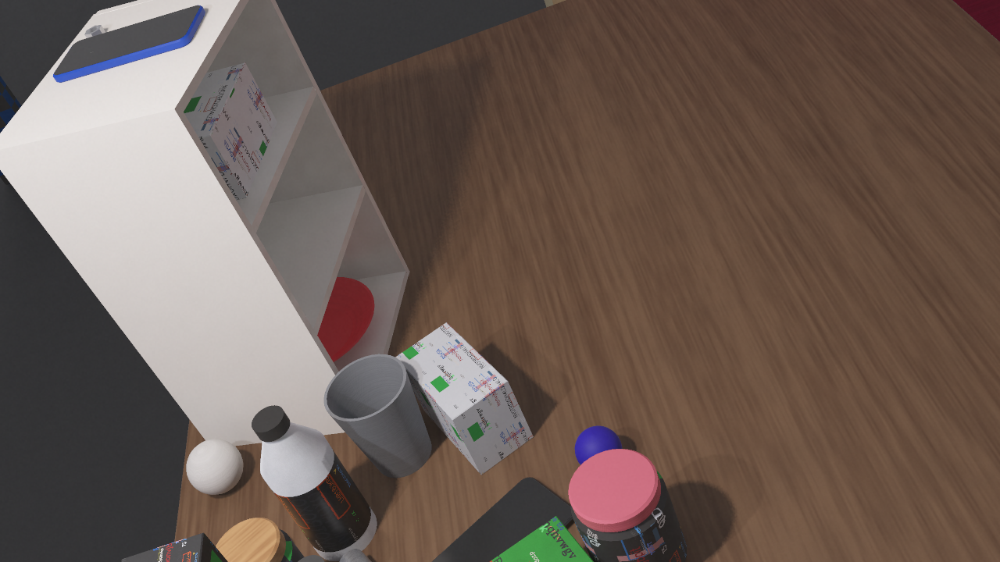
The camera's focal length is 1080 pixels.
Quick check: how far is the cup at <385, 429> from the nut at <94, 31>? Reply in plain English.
Just about 473 millimetres.

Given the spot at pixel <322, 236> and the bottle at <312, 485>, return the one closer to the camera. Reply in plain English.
The bottle at <312, 485>, by the look of it.

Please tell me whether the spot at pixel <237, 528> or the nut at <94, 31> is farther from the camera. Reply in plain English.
The nut at <94, 31> is further away.

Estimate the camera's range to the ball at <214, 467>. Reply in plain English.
It's roughly 1084 millimetres from the lens.

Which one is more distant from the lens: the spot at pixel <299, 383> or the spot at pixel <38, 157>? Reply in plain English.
The spot at pixel <299, 383> is deeper.

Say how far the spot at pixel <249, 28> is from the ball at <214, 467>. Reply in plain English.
Roughly 442 millimetres in a straight line.

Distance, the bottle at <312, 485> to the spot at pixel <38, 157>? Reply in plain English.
Roughly 365 millimetres.

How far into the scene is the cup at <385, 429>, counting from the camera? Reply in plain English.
Somewhere near 1002 millimetres.

